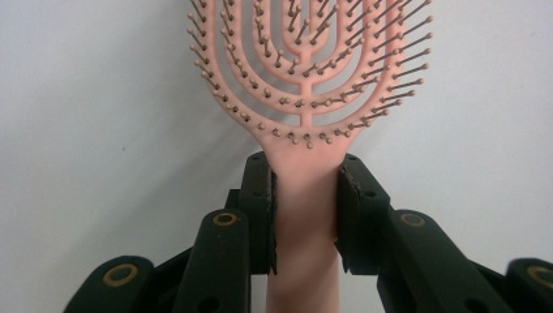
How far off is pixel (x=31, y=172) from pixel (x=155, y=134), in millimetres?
59 millimetres
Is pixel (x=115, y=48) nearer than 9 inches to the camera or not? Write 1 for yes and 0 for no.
1
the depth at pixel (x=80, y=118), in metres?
0.136 metres
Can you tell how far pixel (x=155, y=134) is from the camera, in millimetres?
139 millimetres
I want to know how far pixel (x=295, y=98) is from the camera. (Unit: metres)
0.078 metres
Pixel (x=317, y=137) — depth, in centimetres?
7.9 centimetres
